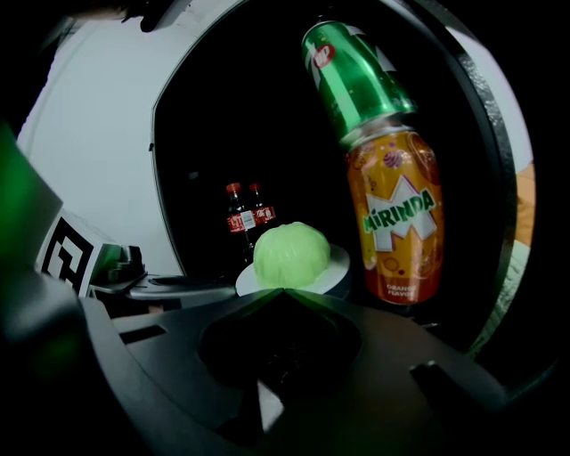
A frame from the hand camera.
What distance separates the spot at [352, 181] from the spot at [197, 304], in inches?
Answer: 6.1 inches
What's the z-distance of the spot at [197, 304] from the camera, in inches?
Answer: 3.7 inches
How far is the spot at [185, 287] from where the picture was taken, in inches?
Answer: 3.9 inches
